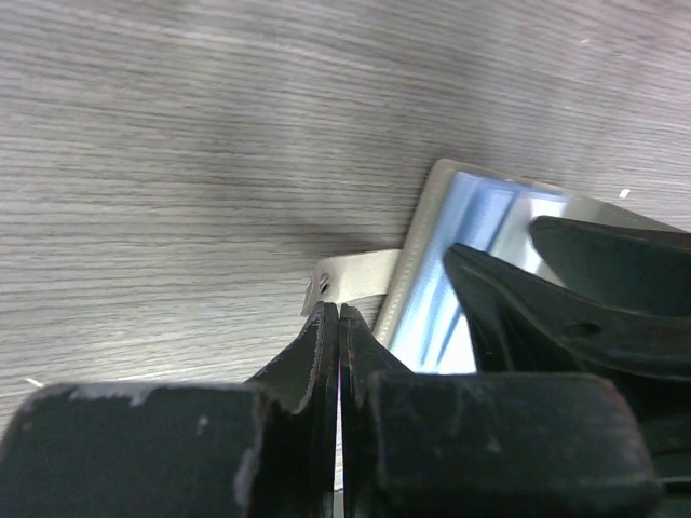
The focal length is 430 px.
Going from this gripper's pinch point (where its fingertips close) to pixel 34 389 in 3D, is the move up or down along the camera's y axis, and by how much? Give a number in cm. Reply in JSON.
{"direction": "down", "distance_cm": 2.5}

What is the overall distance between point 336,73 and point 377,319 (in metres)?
0.106

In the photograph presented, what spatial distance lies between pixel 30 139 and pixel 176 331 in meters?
0.076

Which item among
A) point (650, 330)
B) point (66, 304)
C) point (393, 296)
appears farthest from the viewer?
point (393, 296)

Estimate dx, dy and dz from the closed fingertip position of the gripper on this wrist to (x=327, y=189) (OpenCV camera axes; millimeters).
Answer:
(-3, -44, 4)

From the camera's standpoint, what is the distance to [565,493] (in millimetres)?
29

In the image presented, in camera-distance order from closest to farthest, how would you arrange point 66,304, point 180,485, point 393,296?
1. point 180,485
2. point 66,304
3. point 393,296

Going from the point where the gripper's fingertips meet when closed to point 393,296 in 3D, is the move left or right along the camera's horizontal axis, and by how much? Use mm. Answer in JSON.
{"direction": "right", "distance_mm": 24}

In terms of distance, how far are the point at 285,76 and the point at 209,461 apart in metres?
0.123

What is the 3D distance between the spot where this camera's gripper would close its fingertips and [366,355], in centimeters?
5.4

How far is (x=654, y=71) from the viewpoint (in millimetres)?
195

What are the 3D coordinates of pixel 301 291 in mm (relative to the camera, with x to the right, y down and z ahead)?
(-18, 12, 170)

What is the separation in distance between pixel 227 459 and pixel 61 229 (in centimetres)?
12.1

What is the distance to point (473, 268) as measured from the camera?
155 mm

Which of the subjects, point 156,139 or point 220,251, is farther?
point 220,251

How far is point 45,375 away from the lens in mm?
141

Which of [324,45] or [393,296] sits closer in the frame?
[324,45]

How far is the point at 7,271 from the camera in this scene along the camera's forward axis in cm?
12.2

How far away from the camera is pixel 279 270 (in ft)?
0.527

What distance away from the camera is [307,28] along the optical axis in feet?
0.413

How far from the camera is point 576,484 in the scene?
2.9 centimetres

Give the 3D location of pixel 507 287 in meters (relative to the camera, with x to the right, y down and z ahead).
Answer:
(0.052, 0.008, 0.136)

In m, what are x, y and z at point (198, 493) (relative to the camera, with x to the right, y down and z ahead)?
(-0.010, 0.016, 0.029)

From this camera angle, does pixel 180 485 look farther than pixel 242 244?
No

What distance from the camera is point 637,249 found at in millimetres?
140

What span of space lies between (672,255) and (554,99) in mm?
83

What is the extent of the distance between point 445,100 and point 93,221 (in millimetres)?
126
